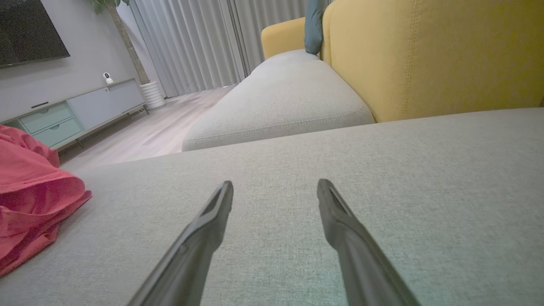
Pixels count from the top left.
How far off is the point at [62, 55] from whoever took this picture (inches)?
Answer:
82.4 inches, roughly.
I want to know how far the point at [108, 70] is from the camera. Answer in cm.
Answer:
269.8 centimetres from the camera.
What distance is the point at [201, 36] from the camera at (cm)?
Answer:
327.9 centimetres.
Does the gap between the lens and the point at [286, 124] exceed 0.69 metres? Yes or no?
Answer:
No
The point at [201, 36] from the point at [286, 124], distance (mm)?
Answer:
Roughly 3588 millimetres in a straight line.
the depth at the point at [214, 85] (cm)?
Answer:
That's 366.2 centimetres.
